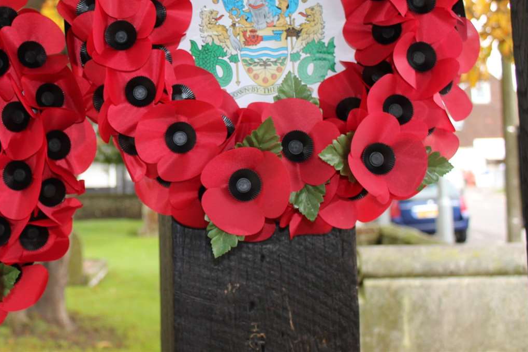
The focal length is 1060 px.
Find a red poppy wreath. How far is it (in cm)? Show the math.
Location: (294, 131)
Opposite edges: (62, 3), (468, 107)
Span in pixels = √((468 - 62)² + (107 - 3)²) = 419 px
Real span ≈ 42.8 cm
Distance from the camera = focal length · real span / span in pixels = 1060 · 42.8 / 419 = 108.3 cm
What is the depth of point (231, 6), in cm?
112.8
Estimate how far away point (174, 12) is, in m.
1.101
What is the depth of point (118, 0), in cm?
107.6
